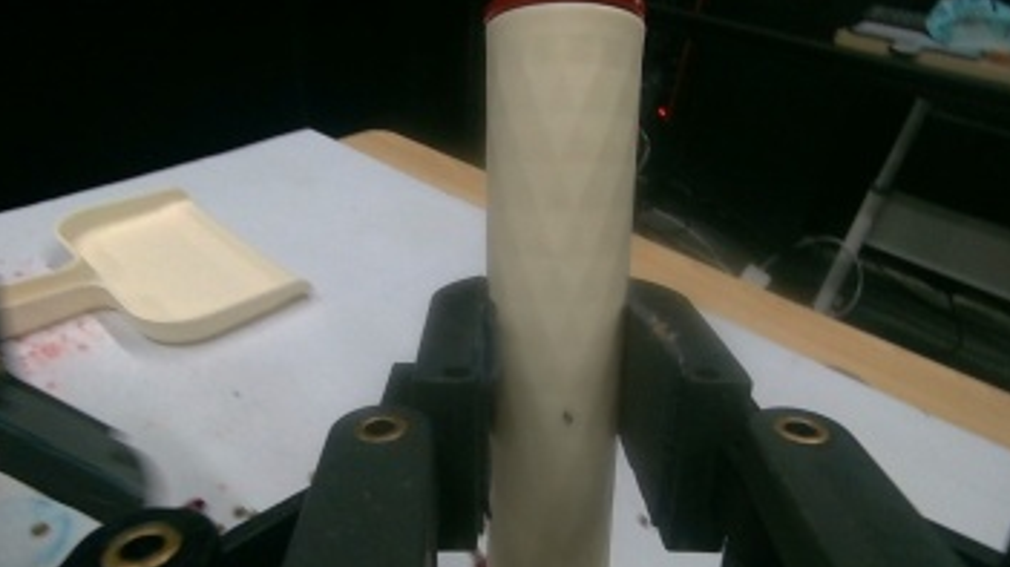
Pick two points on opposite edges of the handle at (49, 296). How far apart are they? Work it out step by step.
Actual size: about 2.7 cm
Opposite edges: (43, 278), (57, 321)
Size in pixels = sqrt((57 - 43)^2 + (321 - 278)^2) = 45 px
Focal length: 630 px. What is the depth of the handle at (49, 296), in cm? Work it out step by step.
Depth = focal length * actual size / size in pixels = 630 * 2.7 / 45 = 37.8 cm
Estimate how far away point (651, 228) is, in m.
1.95
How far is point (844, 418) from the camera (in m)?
0.37
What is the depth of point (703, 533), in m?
0.08
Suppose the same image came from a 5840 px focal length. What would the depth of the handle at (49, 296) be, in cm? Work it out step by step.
Depth = focal length * actual size / size in pixels = 5840 * 2.7 / 45 = 350.4 cm
